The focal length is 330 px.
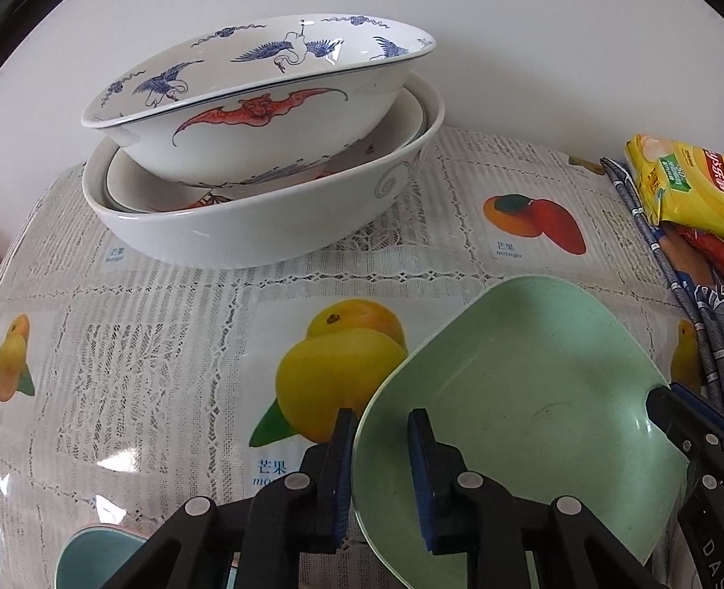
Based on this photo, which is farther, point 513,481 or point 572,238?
point 572,238

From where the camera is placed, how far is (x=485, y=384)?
131 millimetres

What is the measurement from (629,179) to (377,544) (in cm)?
36.9

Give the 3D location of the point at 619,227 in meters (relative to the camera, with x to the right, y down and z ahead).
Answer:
(0.218, -0.066, 0.214)

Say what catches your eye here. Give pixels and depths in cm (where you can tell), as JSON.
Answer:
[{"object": "green square plate", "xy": [525, 392], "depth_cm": 13.1}, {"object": "fruit-print tablecloth", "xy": [121, 339], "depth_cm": 13.9}, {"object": "light blue plate", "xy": [100, 578]}]

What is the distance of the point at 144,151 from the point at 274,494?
12.8 centimetres

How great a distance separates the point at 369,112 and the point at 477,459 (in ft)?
0.49

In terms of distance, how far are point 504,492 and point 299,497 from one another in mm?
51

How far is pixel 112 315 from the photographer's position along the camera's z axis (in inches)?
5.74

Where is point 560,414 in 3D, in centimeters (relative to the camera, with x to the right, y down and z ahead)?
(9.4, 5.4, 12.7)

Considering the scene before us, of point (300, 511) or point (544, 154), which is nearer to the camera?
point (300, 511)

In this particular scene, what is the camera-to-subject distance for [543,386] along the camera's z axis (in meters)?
0.13

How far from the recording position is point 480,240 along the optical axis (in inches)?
7.14

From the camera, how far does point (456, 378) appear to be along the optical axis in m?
0.13

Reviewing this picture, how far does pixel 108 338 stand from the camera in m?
0.14

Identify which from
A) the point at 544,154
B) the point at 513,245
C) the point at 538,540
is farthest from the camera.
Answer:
the point at 544,154

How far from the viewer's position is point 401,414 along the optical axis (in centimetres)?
11.1

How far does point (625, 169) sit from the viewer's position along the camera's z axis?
0.24 meters
